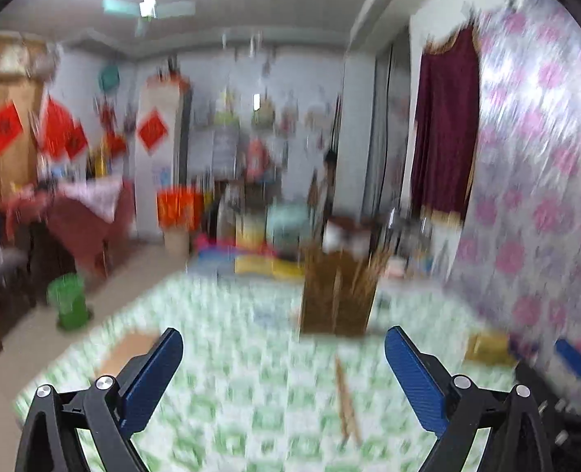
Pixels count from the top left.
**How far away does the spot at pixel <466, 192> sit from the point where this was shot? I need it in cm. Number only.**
75.9

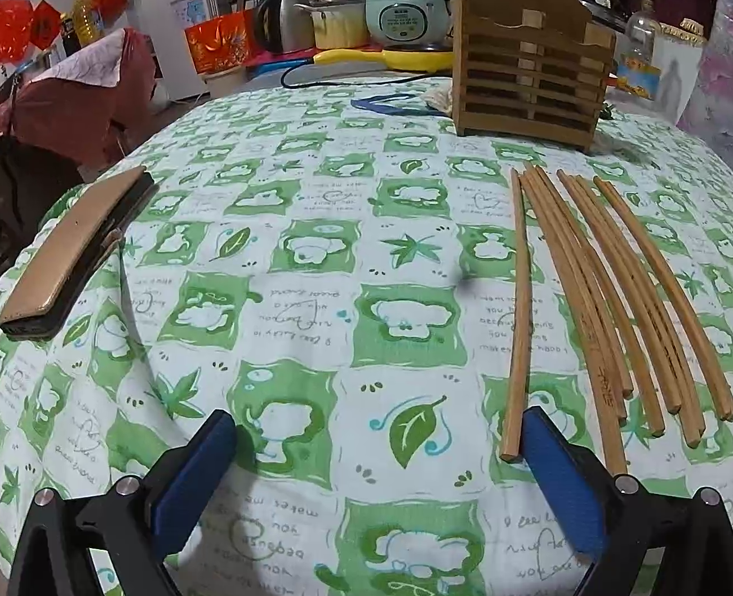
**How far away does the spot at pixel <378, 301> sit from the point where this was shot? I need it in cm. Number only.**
15.1

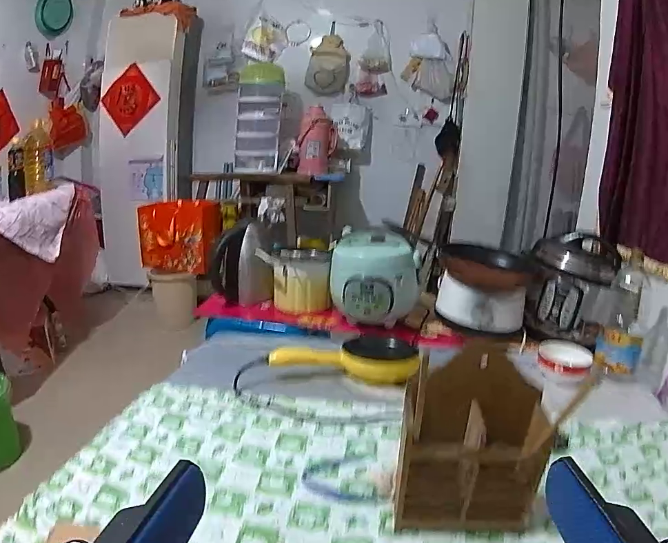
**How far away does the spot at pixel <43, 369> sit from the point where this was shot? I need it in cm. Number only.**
160.0

